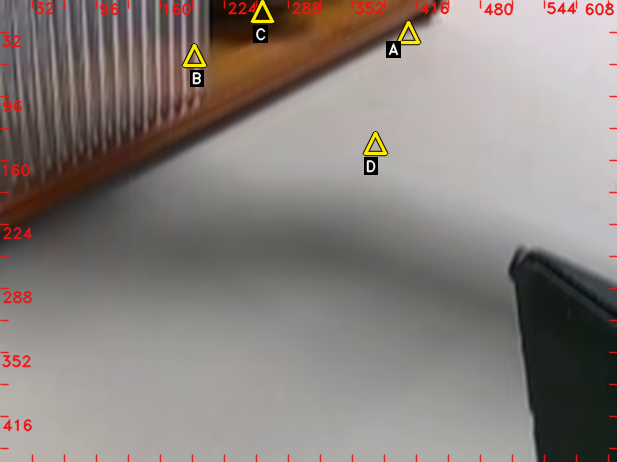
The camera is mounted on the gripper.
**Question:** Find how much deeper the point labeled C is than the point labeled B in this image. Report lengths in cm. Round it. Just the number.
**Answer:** 8

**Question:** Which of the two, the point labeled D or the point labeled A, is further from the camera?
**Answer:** point labeled A

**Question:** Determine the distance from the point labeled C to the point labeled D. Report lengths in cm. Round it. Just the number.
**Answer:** 9

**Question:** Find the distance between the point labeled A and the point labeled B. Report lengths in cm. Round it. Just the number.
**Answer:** 19

